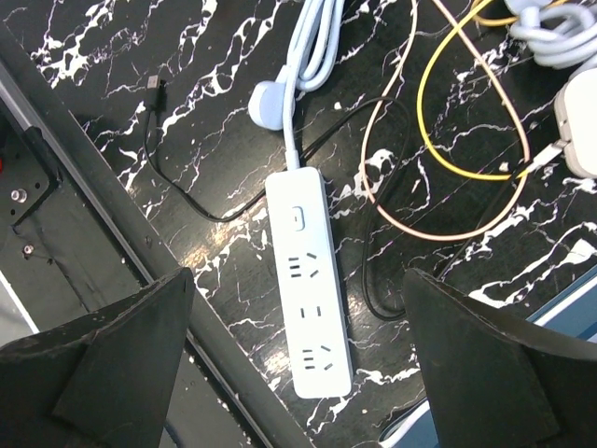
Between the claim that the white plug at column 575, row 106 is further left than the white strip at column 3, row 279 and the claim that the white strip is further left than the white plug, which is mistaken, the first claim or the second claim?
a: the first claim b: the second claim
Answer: a: the first claim
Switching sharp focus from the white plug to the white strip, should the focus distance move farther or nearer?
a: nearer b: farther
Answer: b: farther
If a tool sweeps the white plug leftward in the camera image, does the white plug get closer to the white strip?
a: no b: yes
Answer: b: yes
